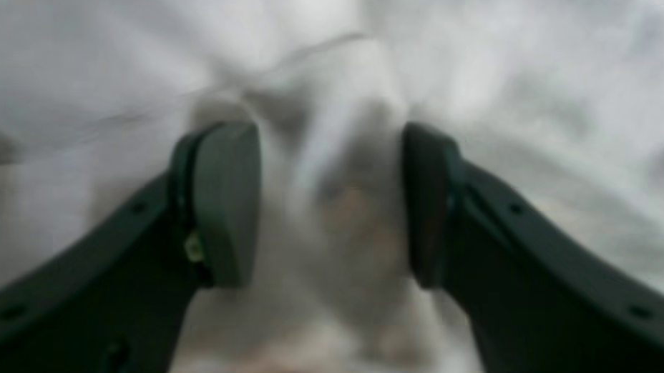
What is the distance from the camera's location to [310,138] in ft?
0.369

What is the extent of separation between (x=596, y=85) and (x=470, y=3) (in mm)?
46

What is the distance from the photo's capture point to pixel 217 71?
0.126 metres

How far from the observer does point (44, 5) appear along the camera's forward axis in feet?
0.394

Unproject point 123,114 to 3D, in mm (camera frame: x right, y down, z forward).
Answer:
(-66, -23, 123)

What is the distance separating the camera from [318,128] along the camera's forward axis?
0.112m

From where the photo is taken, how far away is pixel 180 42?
0.125 m

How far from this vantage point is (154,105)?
0.125 meters

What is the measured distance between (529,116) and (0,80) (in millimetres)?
166

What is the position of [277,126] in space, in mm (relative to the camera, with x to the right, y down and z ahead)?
(-16, -18, 114)

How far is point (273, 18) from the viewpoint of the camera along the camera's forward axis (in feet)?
0.409

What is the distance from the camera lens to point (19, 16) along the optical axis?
12.0 centimetres

